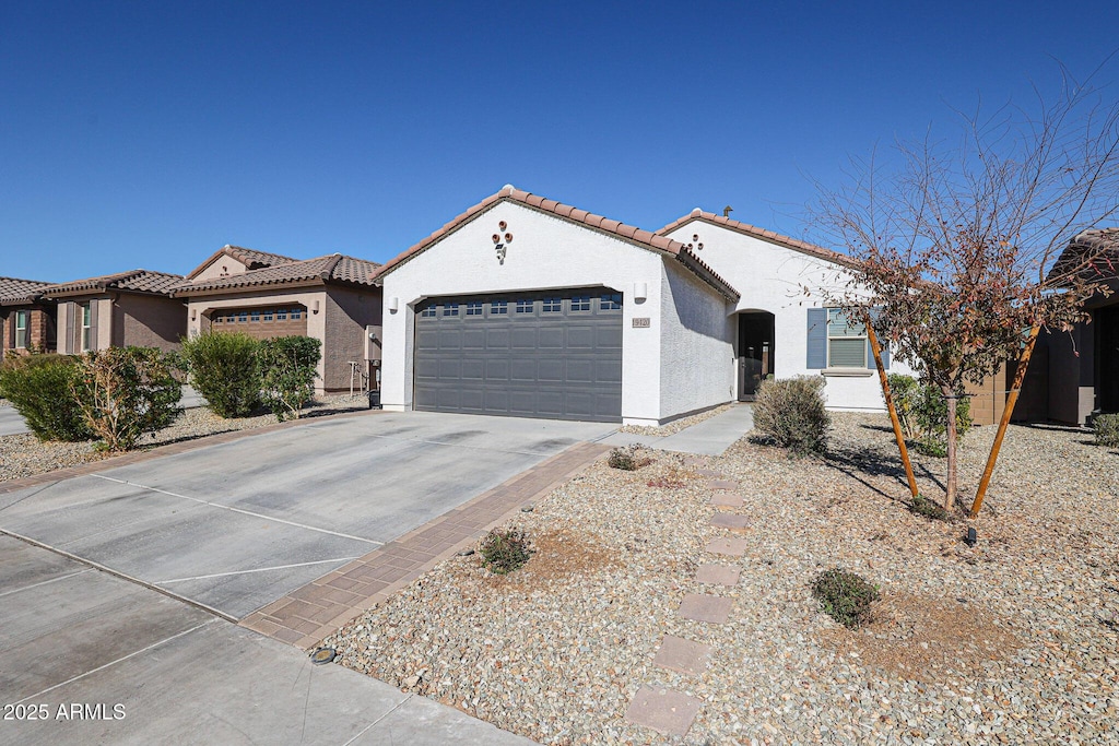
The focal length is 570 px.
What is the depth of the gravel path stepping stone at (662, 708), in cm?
290.2
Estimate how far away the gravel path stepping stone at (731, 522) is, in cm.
531.6
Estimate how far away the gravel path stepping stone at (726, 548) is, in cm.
473.8
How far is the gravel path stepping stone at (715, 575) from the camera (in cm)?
425.0
